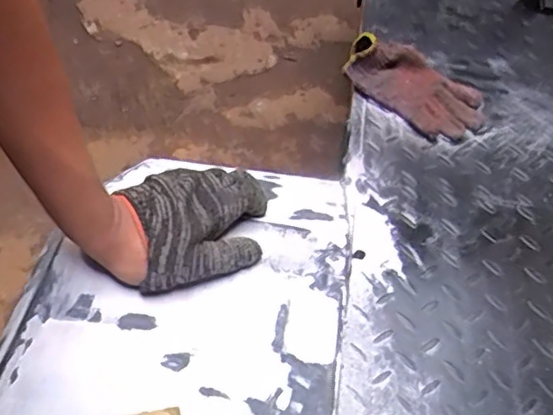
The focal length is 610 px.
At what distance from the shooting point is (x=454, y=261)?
64.2cm

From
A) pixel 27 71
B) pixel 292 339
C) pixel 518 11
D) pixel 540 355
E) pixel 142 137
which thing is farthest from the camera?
pixel 142 137

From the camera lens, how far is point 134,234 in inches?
17.65

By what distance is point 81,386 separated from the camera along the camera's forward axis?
412 mm

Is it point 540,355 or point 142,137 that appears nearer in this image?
point 540,355

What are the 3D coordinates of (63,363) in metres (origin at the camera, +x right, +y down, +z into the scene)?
(-0.150, 0.110, 0.424)

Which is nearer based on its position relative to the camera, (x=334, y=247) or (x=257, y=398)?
(x=257, y=398)

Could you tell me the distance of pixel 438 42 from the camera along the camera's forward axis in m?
0.869

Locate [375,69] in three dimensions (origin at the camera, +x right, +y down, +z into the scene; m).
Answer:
(0.128, -0.179, 0.787)

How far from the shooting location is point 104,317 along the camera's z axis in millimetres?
449

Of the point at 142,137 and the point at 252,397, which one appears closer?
the point at 252,397

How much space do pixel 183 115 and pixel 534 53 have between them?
3.119 feet

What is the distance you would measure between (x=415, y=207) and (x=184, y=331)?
1.103 feet

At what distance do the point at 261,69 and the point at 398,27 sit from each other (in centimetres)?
89.7

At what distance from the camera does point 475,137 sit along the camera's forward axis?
2.535 feet

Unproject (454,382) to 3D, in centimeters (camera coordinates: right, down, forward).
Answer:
(16.3, 16.0, 55.5)

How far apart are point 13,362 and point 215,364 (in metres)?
0.142

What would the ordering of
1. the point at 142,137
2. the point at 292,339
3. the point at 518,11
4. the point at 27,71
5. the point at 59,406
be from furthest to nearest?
the point at 142,137 → the point at 518,11 → the point at 292,339 → the point at 59,406 → the point at 27,71

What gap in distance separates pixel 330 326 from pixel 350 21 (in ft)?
4.908

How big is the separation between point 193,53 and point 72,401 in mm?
1493

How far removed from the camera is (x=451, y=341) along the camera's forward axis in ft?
1.907

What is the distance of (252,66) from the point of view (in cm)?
172.5

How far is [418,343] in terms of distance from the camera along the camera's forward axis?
22.61 inches
